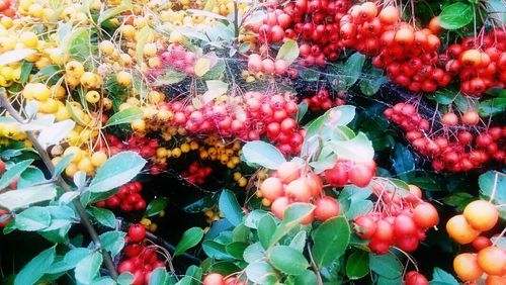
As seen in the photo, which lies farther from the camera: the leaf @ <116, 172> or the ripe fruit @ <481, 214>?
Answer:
the leaf
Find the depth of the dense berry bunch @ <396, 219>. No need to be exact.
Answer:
18 cm
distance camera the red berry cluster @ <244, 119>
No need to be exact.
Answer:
24 cm
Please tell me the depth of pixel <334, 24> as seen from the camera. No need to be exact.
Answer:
26 cm
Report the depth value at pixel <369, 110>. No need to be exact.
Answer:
28 cm
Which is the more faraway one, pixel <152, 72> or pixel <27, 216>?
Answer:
pixel <152, 72>
